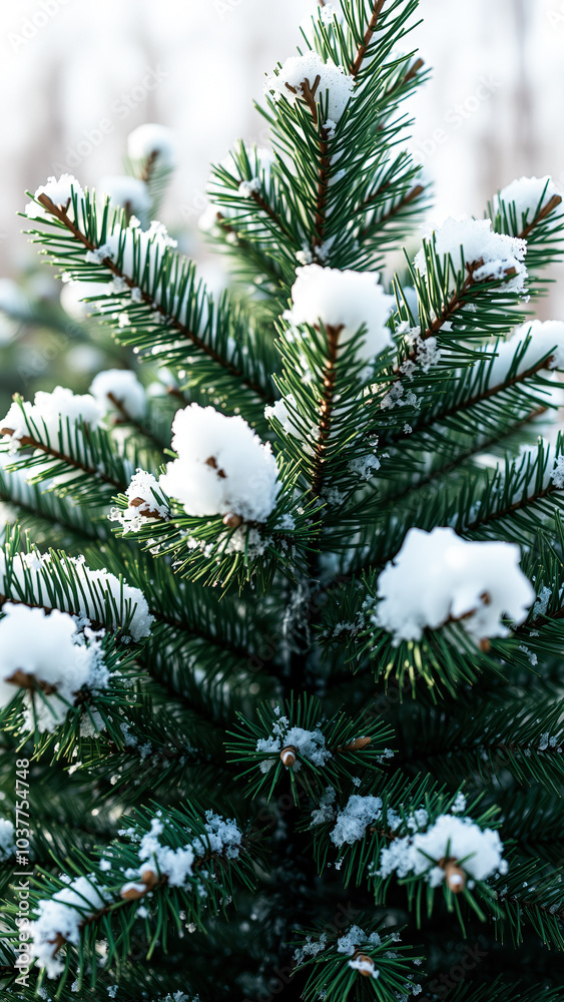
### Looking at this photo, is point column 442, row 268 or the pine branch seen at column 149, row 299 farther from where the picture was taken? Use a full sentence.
Looking at point column 442, row 268 and the pine branch seen at column 149, row 299, the one further back is the pine branch seen at column 149, row 299.

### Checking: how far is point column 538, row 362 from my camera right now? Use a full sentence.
Relative to the camera, point column 538, row 362 sits at a depth of 30.9 cm.

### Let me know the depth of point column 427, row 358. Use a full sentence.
Seen from the camera, point column 427, row 358 lies at a depth of 28.3 cm.

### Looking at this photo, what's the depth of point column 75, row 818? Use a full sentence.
The estimated depth of point column 75, row 818 from the camera is 37.6 cm.

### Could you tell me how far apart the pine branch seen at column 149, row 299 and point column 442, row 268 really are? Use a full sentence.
The direct distance between the pine branch seen at column 149, row 299 and point column 442, row 268 works out to 12.7 cm.

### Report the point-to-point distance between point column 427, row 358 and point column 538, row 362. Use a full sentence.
Taking depth into account, point column 427, row 358 and point column 538, row 362 are 5.7 cm apart.

